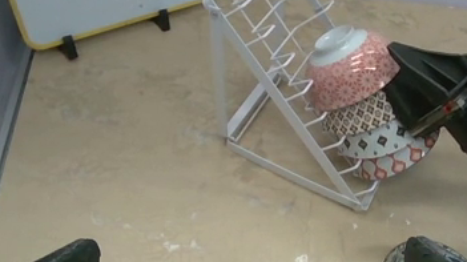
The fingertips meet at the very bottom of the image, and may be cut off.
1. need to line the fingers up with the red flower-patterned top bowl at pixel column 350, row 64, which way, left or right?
Right.
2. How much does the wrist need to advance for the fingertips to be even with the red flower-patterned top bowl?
35.9 cm.
